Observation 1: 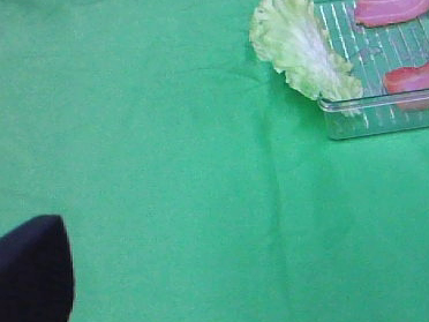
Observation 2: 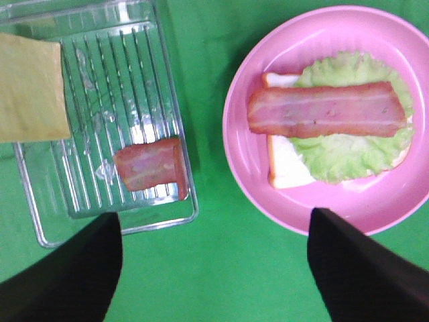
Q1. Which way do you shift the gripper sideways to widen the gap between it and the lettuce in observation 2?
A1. Left.

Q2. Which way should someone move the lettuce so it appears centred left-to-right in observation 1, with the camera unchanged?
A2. Left.

